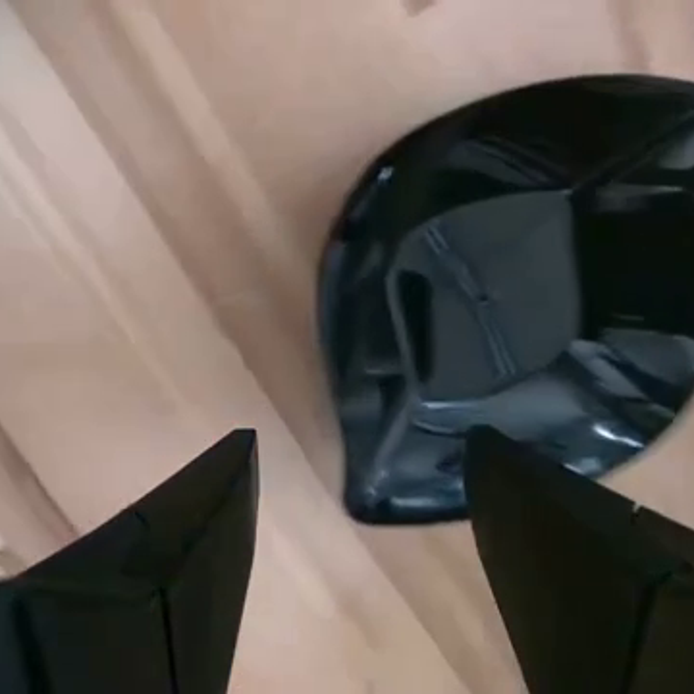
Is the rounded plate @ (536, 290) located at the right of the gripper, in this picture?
yes

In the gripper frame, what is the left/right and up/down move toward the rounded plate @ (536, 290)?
right: 32 millimetres, up: 27 millimetres

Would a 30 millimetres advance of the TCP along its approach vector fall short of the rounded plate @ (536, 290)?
no

